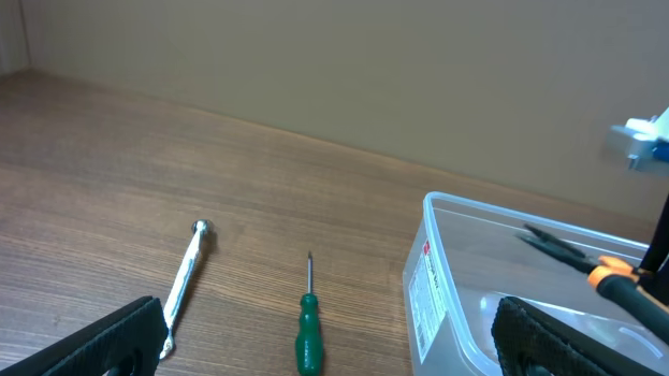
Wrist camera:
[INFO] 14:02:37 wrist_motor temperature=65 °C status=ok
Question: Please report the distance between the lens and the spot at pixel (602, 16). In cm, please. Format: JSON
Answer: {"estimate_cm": 49.1}

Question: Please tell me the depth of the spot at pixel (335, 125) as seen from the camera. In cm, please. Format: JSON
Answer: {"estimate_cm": 60.2}

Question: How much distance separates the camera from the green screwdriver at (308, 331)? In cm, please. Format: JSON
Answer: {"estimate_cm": 26.9}

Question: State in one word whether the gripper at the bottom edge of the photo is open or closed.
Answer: Open

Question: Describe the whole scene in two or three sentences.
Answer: A wooden table stands against a plain wall, with a shiny metal tool and a green-handled screwdriver lying on it. To the right is a clear plastic bin, with a dark tool with orange parts held above it by another gripper. Black gripper fingers show at the bottom edge of the view.

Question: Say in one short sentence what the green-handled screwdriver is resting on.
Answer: The green-handled screwdriver is on the wooden table.

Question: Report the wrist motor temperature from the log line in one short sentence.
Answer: The wrist motor temperature is 65 °C.

